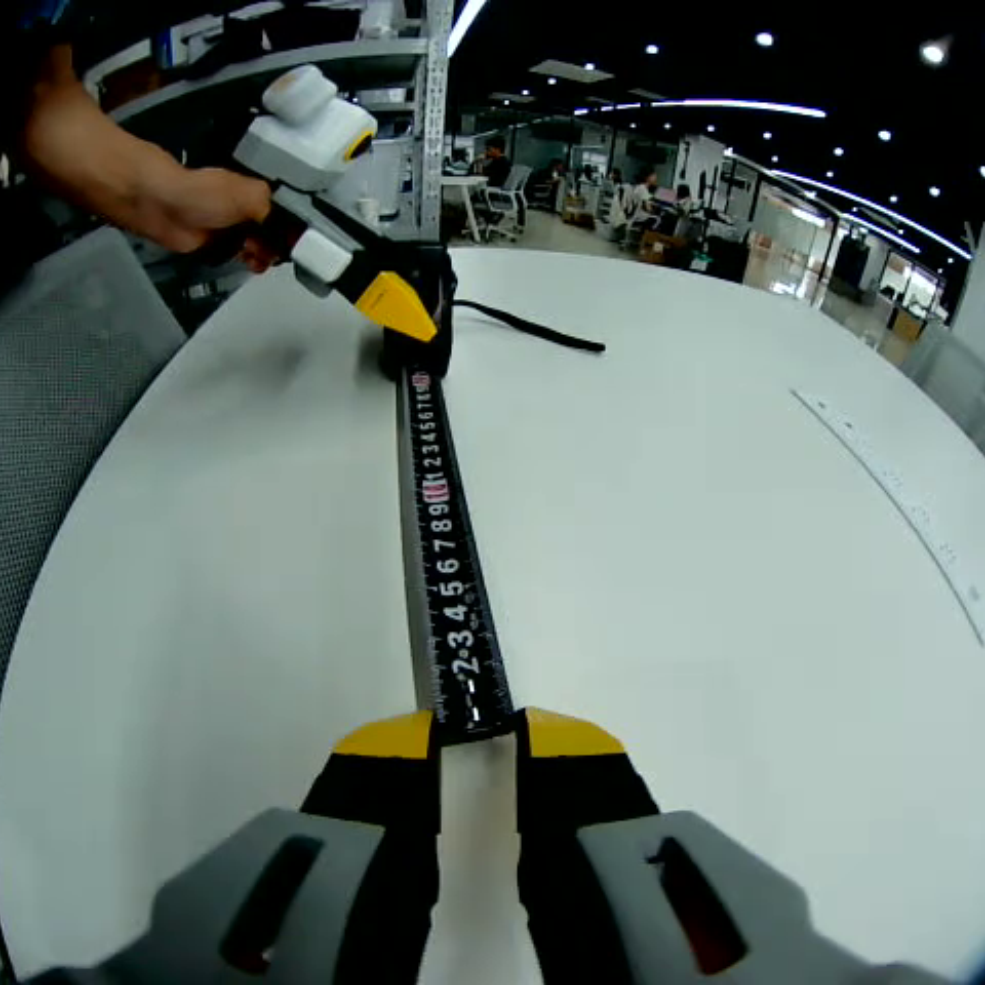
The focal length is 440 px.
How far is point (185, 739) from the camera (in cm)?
11.1
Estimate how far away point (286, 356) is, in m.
0.303
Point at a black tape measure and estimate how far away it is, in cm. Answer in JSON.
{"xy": [456, 645], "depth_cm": 13.3}
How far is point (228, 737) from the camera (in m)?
0.115
